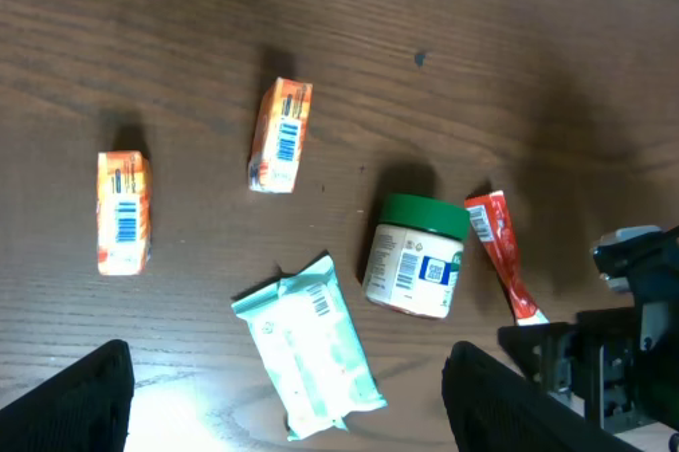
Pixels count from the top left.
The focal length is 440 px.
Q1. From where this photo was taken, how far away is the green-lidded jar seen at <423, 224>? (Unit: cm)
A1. Around 31.0 cm

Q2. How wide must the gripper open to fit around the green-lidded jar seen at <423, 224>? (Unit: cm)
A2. Around 6.3 cm

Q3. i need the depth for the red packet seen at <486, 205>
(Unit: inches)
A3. Around 15.0 in

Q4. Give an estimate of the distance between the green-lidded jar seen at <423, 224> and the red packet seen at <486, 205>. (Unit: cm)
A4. Around 10.5 cm

